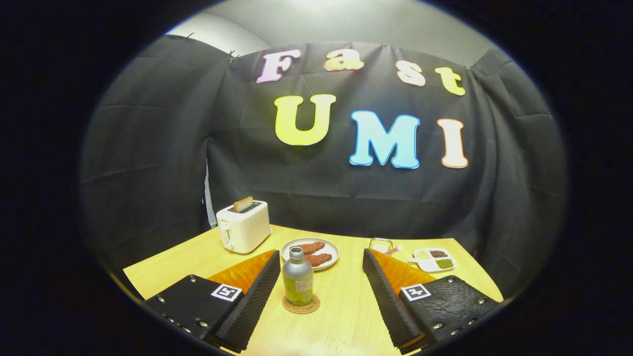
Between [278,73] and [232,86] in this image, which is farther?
[232,86]

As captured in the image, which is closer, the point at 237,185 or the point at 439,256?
the point at 439,256

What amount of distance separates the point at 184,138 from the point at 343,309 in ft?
4.02

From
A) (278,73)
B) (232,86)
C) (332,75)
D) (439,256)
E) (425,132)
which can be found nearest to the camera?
(439,256)

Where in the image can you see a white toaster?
(243, 226)

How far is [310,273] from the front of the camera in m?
0.25

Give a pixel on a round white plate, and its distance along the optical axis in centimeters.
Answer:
(310, 253), 48.9 centimeters

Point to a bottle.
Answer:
[298, 277]

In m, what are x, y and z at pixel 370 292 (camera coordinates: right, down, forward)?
(0.133, 0.330, 0.309)

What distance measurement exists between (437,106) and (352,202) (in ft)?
2.34

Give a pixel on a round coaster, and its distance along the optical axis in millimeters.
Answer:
(301, 304), 253 millimeters

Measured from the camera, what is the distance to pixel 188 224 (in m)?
0.83

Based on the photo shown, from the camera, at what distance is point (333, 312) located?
24.8 cm

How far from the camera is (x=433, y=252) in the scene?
1.427 feet

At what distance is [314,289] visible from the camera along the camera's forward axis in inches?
13.13

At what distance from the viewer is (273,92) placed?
83.4 cm

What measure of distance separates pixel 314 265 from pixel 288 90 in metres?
0.94

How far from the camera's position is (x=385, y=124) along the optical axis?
680mm

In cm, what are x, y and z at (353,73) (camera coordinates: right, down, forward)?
(18.6, -63.8, 70.9)

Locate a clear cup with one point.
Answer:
(380, 245)

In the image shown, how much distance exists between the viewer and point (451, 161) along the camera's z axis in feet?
1.96

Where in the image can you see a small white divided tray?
[433, 260]

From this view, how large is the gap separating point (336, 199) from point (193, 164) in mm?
943
